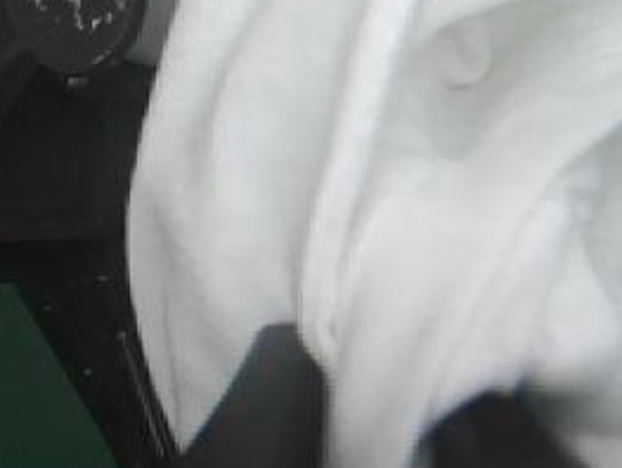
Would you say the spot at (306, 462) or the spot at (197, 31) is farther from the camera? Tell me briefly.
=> Farther: the spot at (197, 31)
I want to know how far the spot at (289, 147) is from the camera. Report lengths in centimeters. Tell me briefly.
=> Around 11.9 cm.
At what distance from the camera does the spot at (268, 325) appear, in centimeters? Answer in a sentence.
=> It's roughly 12.4 cm from the lens.
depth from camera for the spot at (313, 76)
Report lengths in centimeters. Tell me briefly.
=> Maybe 11.9 cm.
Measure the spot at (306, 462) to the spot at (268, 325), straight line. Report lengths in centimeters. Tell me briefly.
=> approx 2.9 cm
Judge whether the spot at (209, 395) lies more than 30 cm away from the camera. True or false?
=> False.
